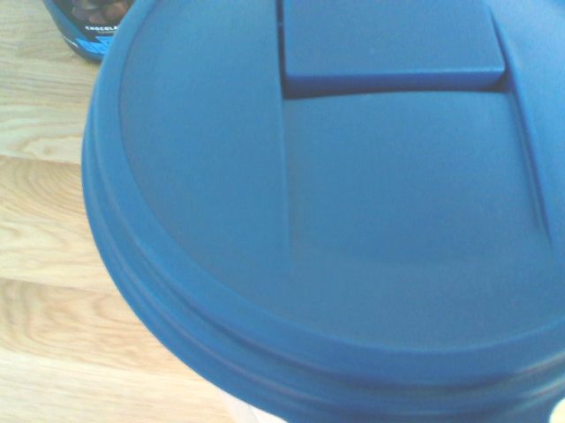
Question: How far from the camera would you say the spot at [59, 77] is in m? Just the number.
Answer: 0.466

Question: How far from the camera would you say the spot at [43, 85] is in m? Just the number.
Answer: 0.462

Question: How far from the camera would you say the spot at [69, 359] is in m? Just the number.
Answer: 0.360

Question: How far from the camera would you say the spot at [31, 58] is in m? Just the number.
Answer: 0.476

Question: How far from the camera would you say the spot at [66, 161] is in m? Just the number.
Answer: 0.428

